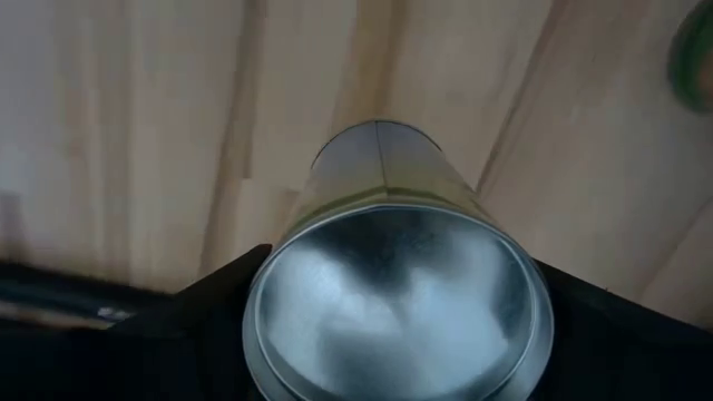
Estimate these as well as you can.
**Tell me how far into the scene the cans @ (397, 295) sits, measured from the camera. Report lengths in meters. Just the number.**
0.079

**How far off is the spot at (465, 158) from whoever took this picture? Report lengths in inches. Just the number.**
8.3

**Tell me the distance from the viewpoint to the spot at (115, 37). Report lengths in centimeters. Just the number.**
18.8

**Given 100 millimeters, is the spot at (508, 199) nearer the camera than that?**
No.

